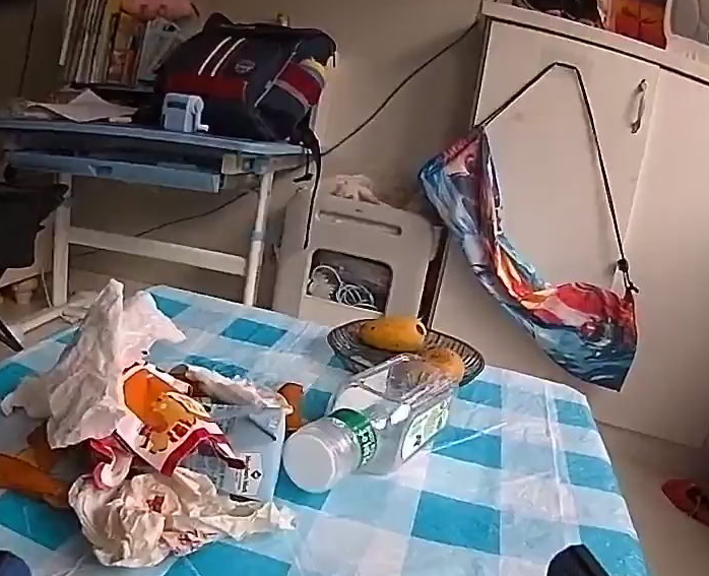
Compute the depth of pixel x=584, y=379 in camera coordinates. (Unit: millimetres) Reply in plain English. Seen from the camera, pixel x=584, y=379 lies at a depth of 1370 millimetres.
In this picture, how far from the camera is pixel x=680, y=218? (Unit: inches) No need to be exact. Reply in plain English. Seen from the camera, pixel x=680, y=218 lies at a depth of 52 inches.
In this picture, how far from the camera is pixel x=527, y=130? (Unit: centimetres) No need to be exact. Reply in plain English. Pixel x=527, y=130 lies at roughly 134 centimetres from the camera.
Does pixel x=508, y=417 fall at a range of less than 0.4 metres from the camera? no
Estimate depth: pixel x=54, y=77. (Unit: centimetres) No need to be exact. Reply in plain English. The distance between the lens and pixel x=54, y=77 is 175 centimetres.
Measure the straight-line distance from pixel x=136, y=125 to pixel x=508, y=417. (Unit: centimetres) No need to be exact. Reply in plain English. The real-world distance between pixel x=136, y=125 and pixel x=508, y=417 is approximately 107 centimetres.
